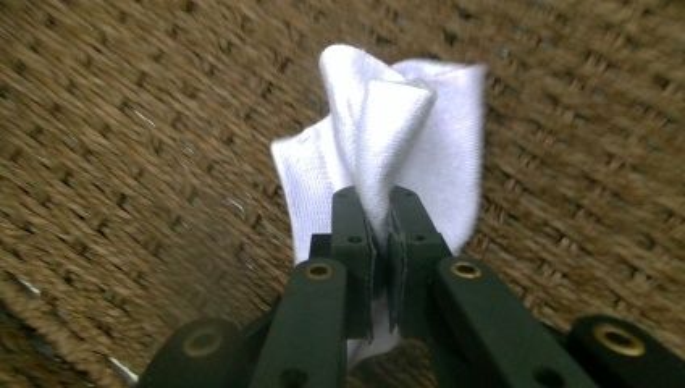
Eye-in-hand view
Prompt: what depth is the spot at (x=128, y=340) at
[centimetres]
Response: approx. 13.2 centimeters

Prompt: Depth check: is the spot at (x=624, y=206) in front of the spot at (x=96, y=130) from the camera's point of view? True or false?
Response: true

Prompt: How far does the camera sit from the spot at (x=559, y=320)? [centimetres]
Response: approx. 11.9 centimeters

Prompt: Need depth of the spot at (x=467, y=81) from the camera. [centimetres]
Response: approx. 11.9 centimeters

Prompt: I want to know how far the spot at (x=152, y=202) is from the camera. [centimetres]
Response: approx. 13.8 centimeters

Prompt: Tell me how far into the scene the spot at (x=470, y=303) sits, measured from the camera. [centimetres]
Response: approx. 6.1 centimeters

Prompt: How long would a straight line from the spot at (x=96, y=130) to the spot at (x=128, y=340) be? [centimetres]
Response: approx. 8.5 centimeters

